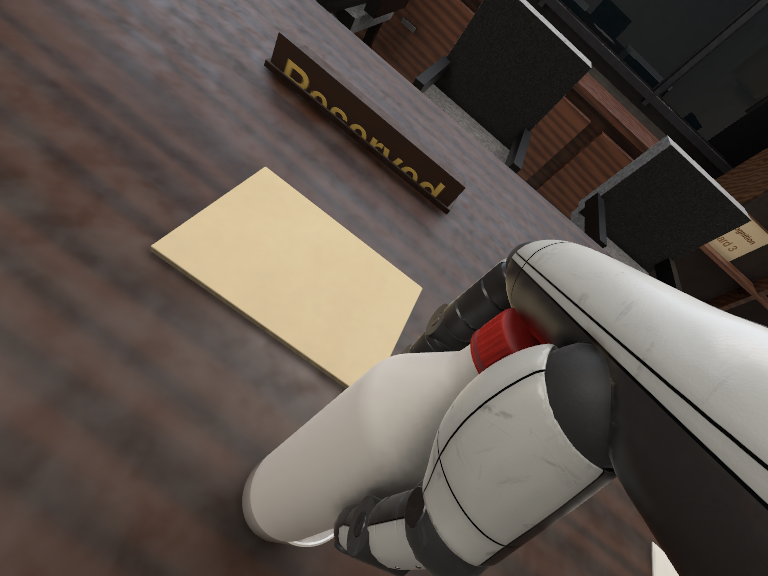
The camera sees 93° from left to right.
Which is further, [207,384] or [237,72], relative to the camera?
[237,72]

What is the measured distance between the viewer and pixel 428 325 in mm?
221

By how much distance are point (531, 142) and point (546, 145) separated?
0.096 m

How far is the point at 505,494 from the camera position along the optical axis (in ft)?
0.317

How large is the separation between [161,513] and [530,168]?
2697 millimetres

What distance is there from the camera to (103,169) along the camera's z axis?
0.482 metres

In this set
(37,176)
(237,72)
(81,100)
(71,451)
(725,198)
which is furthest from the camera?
(725,198)

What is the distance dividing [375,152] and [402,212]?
157 mm

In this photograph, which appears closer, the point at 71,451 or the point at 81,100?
the point at 71,451

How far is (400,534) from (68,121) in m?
0.641

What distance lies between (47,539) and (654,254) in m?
2.460

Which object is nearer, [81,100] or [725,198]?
[81,100]

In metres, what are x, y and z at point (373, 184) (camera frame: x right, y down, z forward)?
(-0.022, -0.213, 0.754)

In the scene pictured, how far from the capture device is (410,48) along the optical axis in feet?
7.632

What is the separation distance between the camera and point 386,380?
16.7 cm

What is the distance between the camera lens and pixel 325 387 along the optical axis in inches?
19.12

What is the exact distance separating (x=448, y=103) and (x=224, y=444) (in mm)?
1895

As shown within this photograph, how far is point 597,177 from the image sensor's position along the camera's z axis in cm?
239.7

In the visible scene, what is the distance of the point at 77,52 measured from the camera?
553 millimetres

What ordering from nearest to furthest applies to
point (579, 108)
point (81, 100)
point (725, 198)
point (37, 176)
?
point (37, 176), point (81, 100), point (725, 198), point (579, 108)

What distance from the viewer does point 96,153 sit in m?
0.489

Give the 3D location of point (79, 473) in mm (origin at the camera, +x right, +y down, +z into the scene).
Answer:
(-274, 167, 330)

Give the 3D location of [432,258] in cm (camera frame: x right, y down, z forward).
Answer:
(9.7, -5.9, 73.0)
